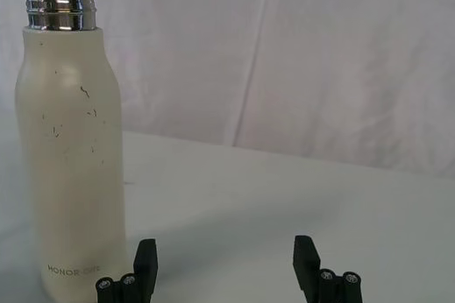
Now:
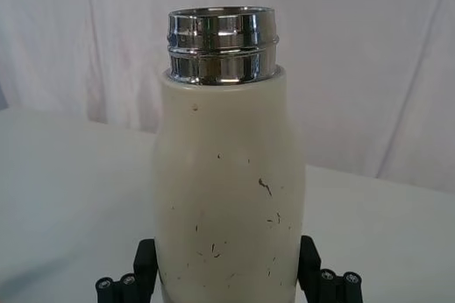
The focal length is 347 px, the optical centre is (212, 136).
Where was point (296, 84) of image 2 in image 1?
[167, 72]
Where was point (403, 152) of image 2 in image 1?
[249, 126]
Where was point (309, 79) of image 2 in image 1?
[177, 68]
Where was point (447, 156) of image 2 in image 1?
[279, 127]
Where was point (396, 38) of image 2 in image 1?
[237, 36]
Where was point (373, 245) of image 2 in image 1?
[214, 186]
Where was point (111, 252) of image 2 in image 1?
out of view
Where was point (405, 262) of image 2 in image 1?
[234, 193]
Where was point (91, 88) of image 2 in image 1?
out of view
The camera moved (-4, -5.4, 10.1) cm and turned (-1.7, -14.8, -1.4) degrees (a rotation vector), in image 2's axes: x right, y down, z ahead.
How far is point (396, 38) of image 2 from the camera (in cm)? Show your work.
Match in image 1: (237, 36)
Lens distortion: small
Corrected for the turn = (237, 36) rotated by (1.7, 14.8, 1.4) degrees = (334, 21)
Disparity in x = 334 - 396 = -62 px
Pixels from centre = 334 - 212 = 122 px
Depth = (focal length × move right - pixels from centre × move ahead) / disparity = (347 × (-4) - 122 × 10.1) / (-62) = (-1388 - 1232.2) / (-62) = -2620.2 / (-62) = 42.3 cm
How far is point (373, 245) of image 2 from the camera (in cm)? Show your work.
Match in image 1: (214, 186)
Lens distortion: small
Corrected for the turn = (214, 186) rotated by (1.7, 14.8, 1.4) degrees = (304, 178)
Disparity in x = 304 - 373 = -69 px
Pixels from centre = 304 - 212 = 92 px
Depth = (focal length × move right - pixels from centre × move ahead) / disparity = (347 × (-4) - 92 × 10.1) / (-69) = (-1388 - 929.2) / (-69) = -2317.2 / (-69) = 33.6 cm
